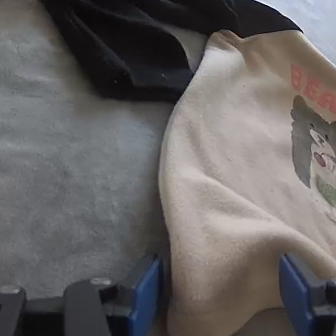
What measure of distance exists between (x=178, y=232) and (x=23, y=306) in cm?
7.7

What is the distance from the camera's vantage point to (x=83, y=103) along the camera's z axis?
19.6 cm

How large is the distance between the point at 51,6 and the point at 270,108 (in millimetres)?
168

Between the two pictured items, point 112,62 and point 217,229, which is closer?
point 217,229

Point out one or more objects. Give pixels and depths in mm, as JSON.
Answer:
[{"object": "cream sweatshirt", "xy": [282, 172], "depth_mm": 257}]

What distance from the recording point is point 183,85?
247 millimetres

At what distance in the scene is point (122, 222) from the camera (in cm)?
16.9

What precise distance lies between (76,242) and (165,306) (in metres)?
0.040

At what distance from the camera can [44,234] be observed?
14.3 centimetres

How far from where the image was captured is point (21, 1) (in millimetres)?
209

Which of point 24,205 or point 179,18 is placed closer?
point 24,205

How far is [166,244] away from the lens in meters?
0.175

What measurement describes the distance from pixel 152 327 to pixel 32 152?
0.263ft

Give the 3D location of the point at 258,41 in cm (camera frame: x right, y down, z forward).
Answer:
(7.4, -10.5, 33.4)

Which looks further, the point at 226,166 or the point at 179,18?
the point at 179,18

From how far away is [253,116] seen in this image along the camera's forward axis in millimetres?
275

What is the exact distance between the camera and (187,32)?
0.313m

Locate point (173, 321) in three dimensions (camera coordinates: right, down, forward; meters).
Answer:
(0.001, 0.054, 0.143)
